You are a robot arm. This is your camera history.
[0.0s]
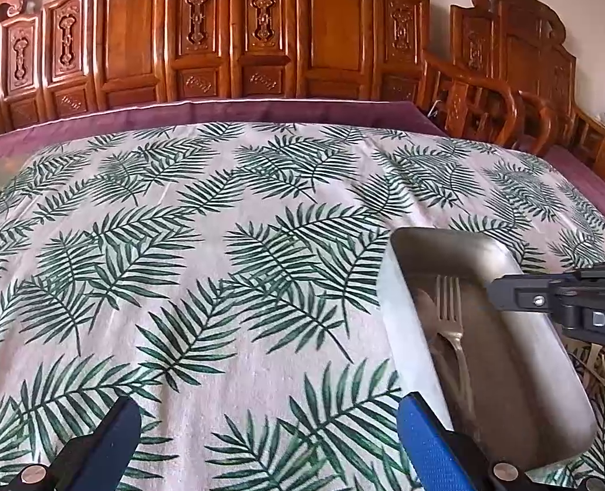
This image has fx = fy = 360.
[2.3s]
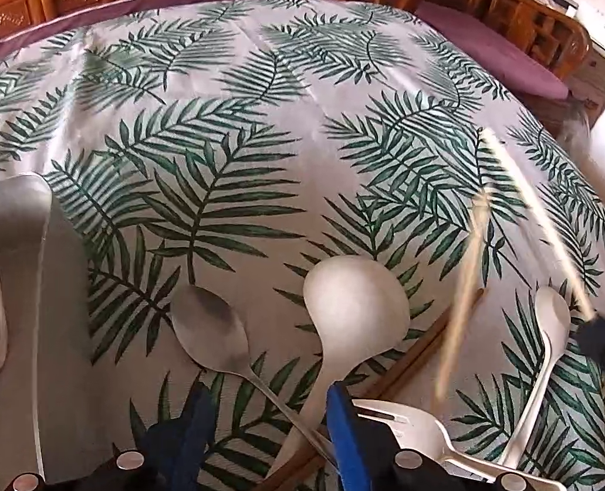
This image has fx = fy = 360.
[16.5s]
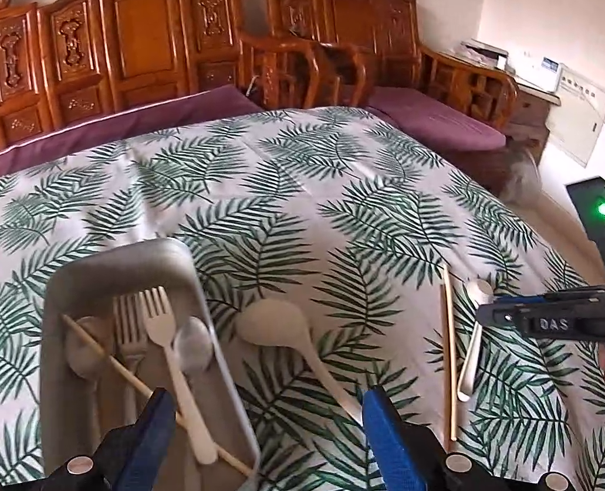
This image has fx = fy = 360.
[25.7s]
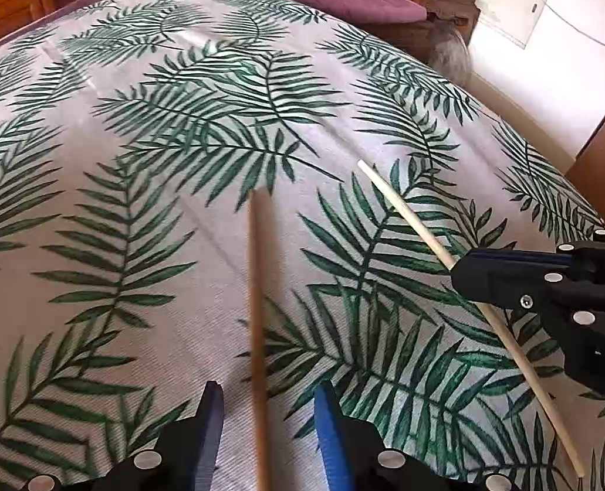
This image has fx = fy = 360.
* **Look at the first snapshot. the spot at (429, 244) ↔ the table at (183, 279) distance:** 22cm
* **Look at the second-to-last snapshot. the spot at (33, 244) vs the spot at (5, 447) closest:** the spot at (5, 447)
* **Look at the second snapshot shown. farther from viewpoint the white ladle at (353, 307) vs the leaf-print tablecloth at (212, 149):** the leaf-print tablecloth
